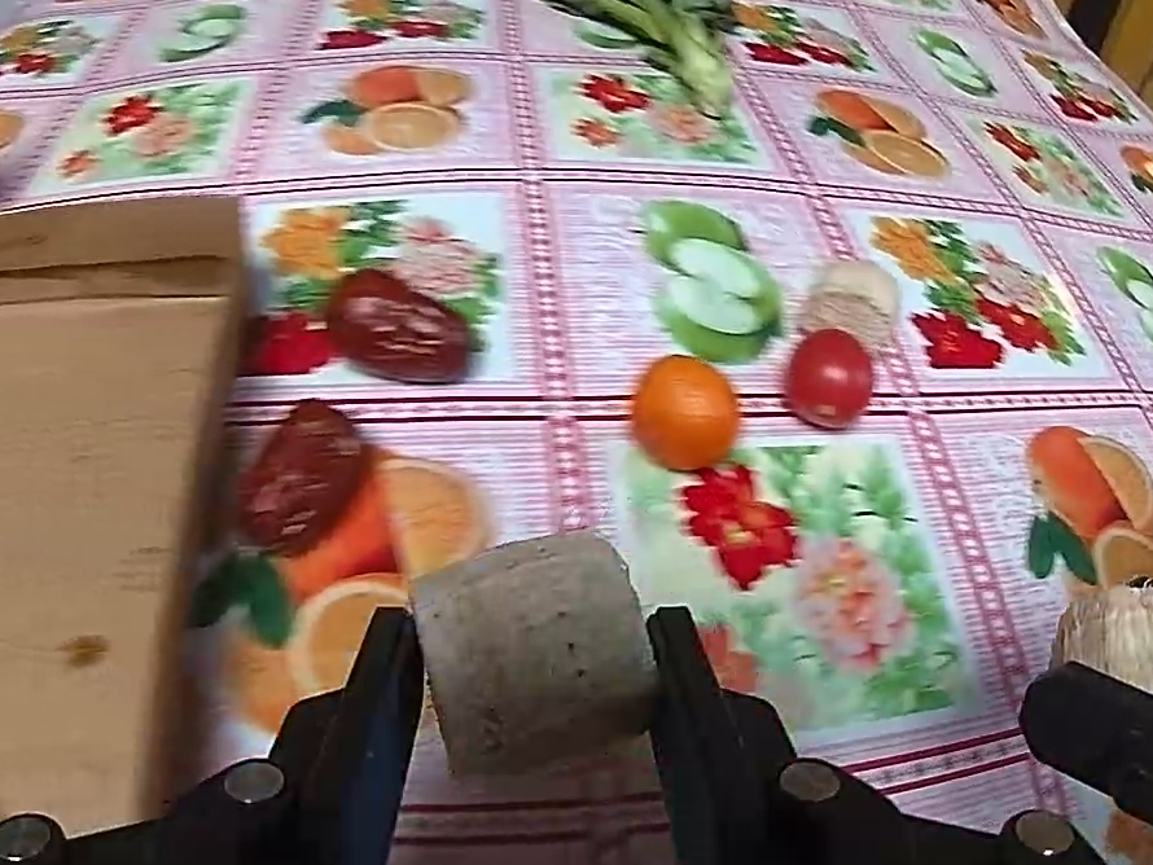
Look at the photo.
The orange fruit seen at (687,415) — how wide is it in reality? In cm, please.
3.0
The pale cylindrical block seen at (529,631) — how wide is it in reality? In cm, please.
3.0
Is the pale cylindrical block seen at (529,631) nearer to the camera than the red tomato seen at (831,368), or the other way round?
pale cylindrical block
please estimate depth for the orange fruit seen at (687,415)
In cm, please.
21.3
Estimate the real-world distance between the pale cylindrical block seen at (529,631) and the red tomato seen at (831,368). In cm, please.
16.3
